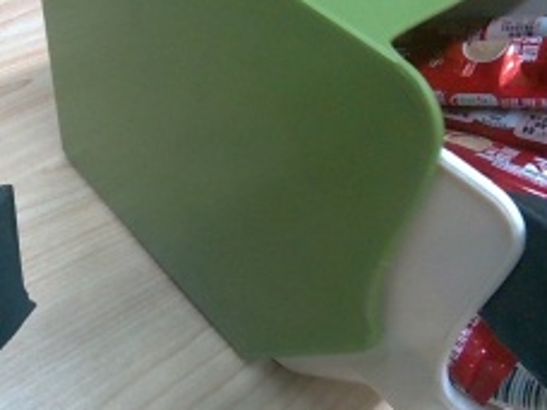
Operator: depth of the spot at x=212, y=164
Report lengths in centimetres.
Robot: It's roughly 13.6 centimetres from the lens.
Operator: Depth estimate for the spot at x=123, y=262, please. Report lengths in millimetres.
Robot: About 197 millimetres from the camera.
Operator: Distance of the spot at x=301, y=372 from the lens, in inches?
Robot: The spot at x=301, y=372 sits about 7.1 inches away.
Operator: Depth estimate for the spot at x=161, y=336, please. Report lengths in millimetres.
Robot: Looks like 183 millimetres.
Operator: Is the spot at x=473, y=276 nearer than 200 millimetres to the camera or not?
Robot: Yes
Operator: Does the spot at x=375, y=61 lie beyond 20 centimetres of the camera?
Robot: No
